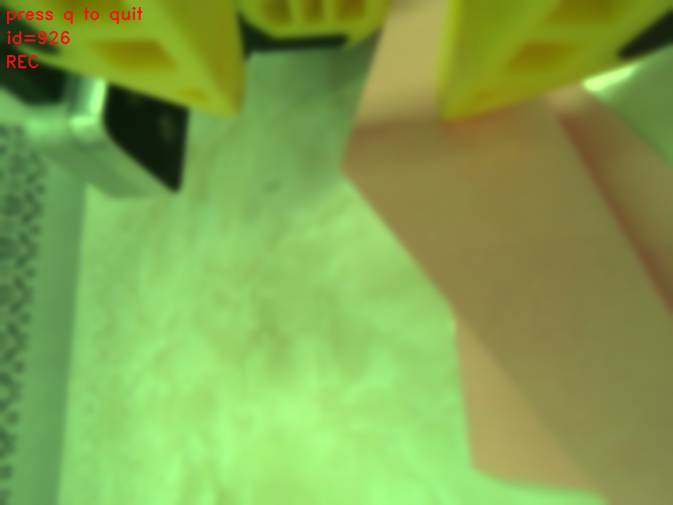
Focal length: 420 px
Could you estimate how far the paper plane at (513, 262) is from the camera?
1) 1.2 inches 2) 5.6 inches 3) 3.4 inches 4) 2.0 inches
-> 3
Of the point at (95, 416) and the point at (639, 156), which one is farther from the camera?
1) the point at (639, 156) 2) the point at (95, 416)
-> 2
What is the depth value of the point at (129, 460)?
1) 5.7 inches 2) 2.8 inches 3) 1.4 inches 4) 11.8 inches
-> 4
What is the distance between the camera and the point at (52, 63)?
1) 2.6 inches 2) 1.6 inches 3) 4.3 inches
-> 1
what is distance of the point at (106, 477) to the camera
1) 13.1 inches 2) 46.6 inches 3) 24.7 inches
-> 1
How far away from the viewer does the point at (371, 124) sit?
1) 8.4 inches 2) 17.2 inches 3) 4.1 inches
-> 3
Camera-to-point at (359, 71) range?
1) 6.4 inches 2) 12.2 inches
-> 1
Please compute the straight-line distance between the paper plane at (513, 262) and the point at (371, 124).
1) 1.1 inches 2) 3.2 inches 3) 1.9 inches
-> 3
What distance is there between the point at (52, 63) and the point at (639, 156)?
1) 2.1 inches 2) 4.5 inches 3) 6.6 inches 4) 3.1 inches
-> 2
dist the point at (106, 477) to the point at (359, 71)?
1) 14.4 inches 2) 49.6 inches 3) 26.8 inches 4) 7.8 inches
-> 1
